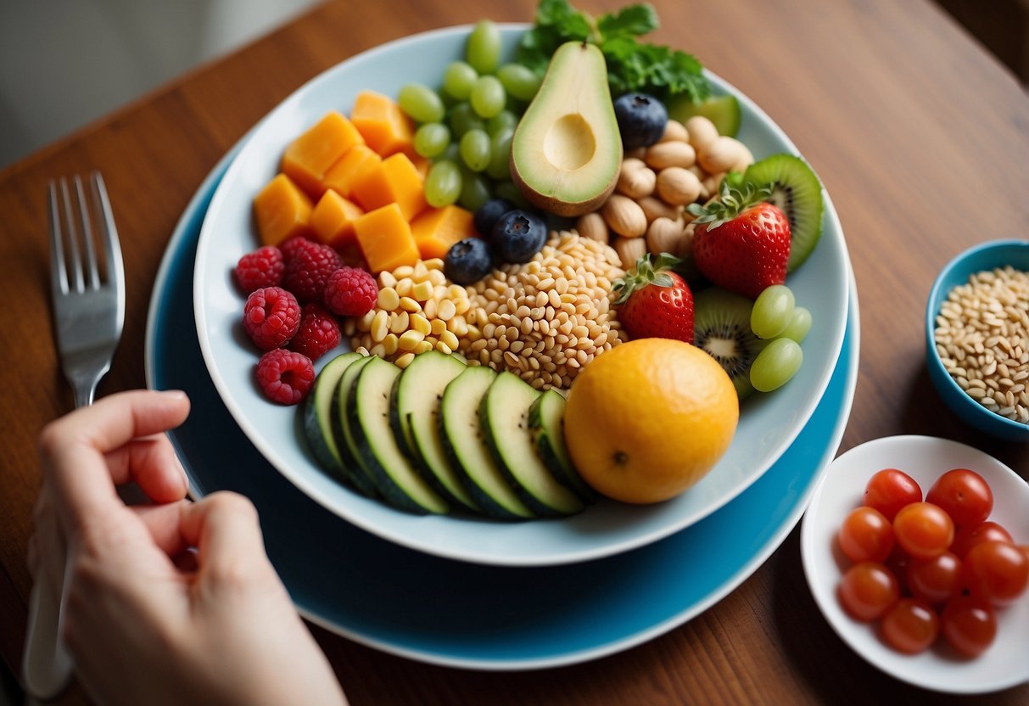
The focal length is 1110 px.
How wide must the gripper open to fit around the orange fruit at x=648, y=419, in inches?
2.6 in
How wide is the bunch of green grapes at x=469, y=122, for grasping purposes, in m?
0.055 m
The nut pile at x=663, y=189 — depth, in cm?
51.5 cm
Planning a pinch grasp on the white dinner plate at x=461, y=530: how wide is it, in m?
0.258 m
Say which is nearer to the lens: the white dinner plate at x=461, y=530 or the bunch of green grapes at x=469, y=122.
the white dinner plate
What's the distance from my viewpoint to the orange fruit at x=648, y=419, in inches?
16.5 in
